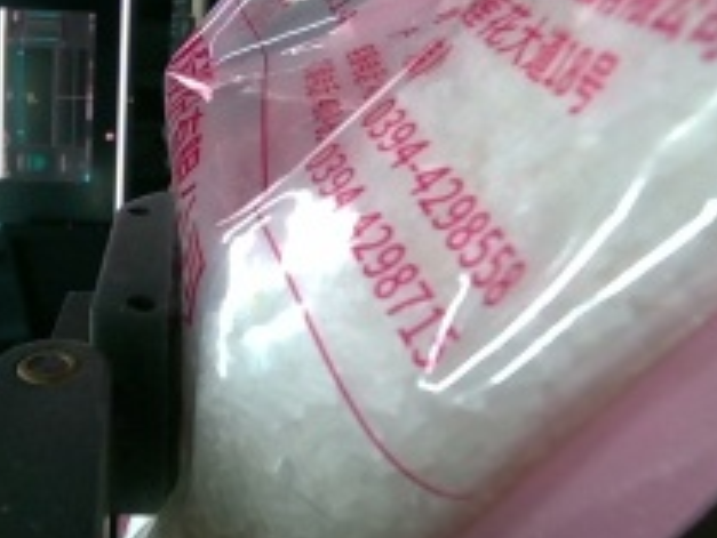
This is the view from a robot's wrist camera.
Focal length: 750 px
How far does the camera sit from the point at <46, 251>? In m, please. Leave out the unit. 1.54
How far does the camera sit from the point at <375, 159>? In m, please. Leave out the unit. 0.07
How far does the camera sit from the point at <12, 310>? In m, please. Leave out the unit. 1.80
How far does the camera sit from the point at <379, 193>? In m, please. Leave out the unit. 0.07
How far does the camera sit from the point at <77, 77>? In m, please. Leave out the unit. 1.50
How far does the camera sit from the point at <186, 536>? In m, please. Leave out the unit. 0.08
Depth to the point at <15, 166>, please. In m, please. Leave out the unit. 1.50
